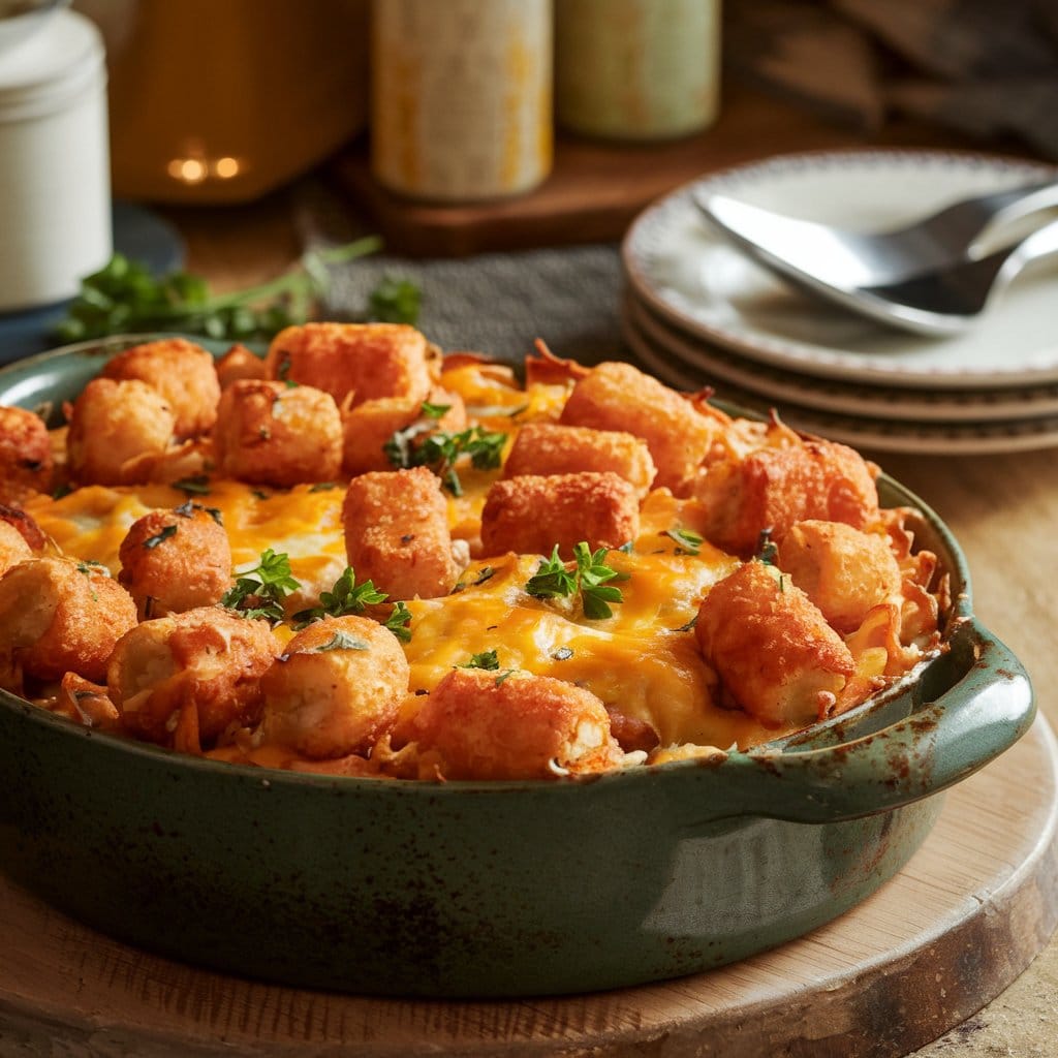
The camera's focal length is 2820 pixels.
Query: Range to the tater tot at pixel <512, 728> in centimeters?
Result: 54.5
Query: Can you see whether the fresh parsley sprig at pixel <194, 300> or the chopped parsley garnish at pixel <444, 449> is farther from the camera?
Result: fresh parsley sprig
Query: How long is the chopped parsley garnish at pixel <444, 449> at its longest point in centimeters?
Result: 2.8
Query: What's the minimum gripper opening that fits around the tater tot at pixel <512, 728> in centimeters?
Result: 2.0
